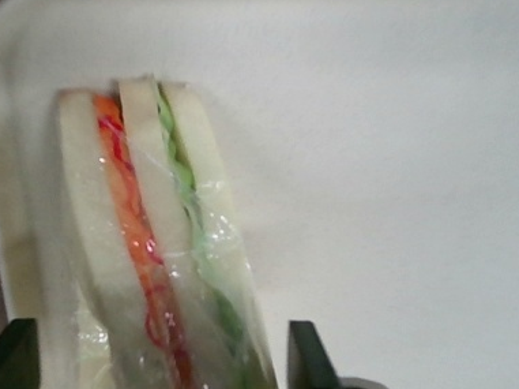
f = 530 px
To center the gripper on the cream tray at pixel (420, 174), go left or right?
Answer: I'd say right.
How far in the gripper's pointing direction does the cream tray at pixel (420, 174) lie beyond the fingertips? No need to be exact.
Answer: About 7 cm.
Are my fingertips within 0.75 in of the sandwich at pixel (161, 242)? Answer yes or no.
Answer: No
